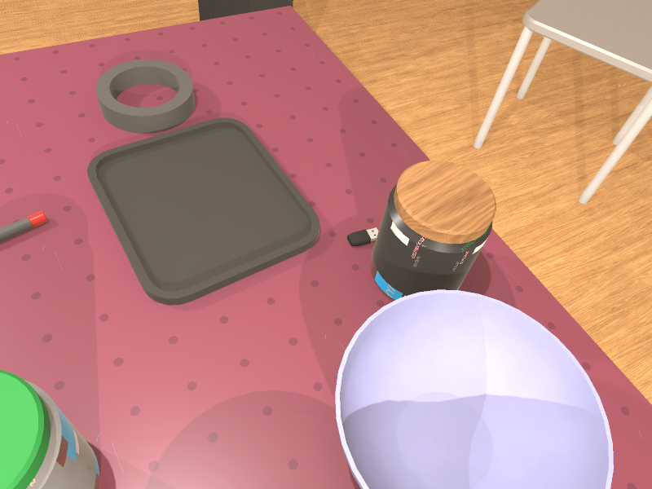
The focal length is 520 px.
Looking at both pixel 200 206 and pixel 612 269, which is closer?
pixel 200 206

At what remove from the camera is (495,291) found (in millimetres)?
487

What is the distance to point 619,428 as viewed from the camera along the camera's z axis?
0.416m

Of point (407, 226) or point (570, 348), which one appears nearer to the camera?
point (407, 226)

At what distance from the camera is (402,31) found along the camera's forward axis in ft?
7.140

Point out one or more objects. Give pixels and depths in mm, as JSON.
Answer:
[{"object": "jar", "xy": [432, 229], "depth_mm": 384}, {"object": "plug", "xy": [363, 237], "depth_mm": 500}, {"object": "bowl", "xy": [468, 400], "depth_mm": 412}]

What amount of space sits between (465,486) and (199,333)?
0.235 m

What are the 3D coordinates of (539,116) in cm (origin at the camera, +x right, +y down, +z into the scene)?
(79.2, -47.5, 191.1)

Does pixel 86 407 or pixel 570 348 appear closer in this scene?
pixel 86 407

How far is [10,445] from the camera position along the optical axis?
0.840 feet

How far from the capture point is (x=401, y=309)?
393 millimetres

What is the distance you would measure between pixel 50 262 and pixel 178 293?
121 millimetres

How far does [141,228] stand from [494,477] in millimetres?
365

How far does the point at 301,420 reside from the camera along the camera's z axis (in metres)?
0.392

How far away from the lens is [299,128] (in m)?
0.601

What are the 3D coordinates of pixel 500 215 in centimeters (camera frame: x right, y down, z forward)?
(53.0, -8.8, 157.4)

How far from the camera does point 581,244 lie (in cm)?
153.7

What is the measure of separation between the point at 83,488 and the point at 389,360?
0.225 m
